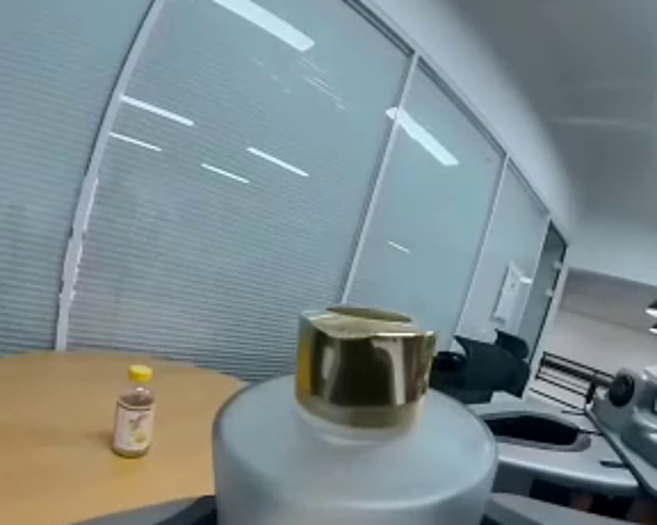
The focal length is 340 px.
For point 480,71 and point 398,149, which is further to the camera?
point 480,71

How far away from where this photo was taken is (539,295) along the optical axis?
336.6 cm

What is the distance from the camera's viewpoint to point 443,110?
6.035ft

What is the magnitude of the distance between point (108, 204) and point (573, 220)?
4.158 m

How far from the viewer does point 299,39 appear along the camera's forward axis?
1.299 meters

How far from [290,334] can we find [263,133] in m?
0.811

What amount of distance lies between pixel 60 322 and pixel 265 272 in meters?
0.740

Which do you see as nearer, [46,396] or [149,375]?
[149,375]

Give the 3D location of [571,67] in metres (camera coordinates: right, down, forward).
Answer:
(2.053, -1.800, 2.528)

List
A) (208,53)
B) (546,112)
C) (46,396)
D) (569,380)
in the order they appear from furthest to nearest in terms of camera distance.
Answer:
(569,380) → (546,112) → (208,53) → (46,396)

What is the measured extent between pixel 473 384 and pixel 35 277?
134.4 centimetres

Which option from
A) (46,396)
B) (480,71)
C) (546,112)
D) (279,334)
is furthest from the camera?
(546,112)

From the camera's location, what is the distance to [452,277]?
211.6 centimetres

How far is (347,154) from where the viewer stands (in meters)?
1.506

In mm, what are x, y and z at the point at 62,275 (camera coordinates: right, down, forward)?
(-812, 8, 928)

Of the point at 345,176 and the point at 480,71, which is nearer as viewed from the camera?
the point at 345,176

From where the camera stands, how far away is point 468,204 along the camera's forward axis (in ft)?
6.908

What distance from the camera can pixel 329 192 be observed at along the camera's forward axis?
4.851 feet

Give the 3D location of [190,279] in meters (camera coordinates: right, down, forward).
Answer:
(-0.485, 0.050, 1.180)

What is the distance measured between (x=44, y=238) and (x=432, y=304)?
74.68 inches

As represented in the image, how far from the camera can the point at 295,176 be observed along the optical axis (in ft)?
4.505

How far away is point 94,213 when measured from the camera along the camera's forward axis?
97.5 cm

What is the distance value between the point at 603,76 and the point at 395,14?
82.42 inches
